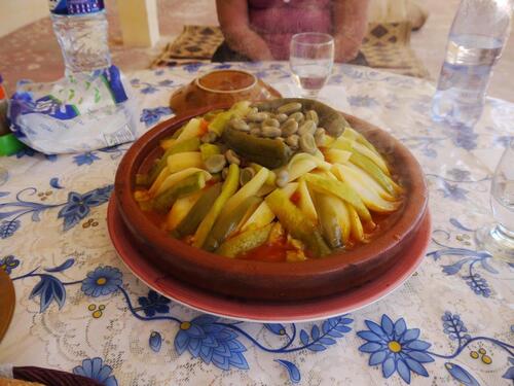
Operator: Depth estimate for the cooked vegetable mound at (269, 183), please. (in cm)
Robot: 80.5 centimetres
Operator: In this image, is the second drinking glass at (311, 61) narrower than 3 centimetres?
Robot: no
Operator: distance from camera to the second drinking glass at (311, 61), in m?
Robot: 1.141 metres
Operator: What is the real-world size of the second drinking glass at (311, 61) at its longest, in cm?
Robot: 10.7 centimetres
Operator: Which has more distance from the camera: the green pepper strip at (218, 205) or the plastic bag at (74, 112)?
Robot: the plastic bag
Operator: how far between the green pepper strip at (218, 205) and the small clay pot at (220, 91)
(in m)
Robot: 0.333 metres
